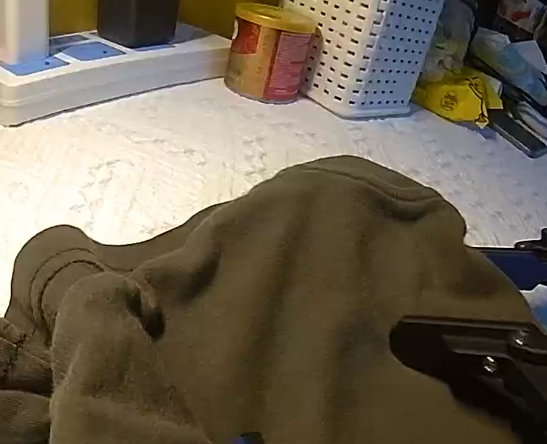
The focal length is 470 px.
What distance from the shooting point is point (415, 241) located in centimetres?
20.1

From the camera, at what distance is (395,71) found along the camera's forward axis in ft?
1.153

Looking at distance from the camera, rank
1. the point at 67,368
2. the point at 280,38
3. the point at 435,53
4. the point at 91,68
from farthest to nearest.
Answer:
the point at 435,53, the point at 280,38, the point at 91,68, the point at 67,368

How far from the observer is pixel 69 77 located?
0.244m

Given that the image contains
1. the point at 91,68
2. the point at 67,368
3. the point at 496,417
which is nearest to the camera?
the point at 67,368

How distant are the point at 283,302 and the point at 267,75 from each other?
0.696 ft

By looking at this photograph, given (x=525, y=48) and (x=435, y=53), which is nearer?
(x=435, y=53)

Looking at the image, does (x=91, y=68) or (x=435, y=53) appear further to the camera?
(x=435, y=53)

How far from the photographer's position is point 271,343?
13.8cm

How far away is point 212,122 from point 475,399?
0.208 m

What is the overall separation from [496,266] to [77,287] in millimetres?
179

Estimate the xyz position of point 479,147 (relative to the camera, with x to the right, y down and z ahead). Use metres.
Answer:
(0.187, -0.074, 0.396)

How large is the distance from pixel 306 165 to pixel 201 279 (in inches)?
3.01

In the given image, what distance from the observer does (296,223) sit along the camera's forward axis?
173 mm

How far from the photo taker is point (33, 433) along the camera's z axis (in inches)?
3.82

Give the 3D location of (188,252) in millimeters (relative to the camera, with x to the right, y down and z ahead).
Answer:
(-27, 10, 149)

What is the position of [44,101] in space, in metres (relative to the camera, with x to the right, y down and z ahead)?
(-0.122, -0.072, 0.237)

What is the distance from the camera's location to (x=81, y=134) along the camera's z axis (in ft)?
0.778

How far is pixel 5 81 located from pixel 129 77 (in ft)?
0.265

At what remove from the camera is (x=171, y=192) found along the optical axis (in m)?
0.214

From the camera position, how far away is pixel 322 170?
0.197 meters

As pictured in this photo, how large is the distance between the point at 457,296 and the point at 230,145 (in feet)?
0.477

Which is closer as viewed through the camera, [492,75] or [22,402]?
[22,402]
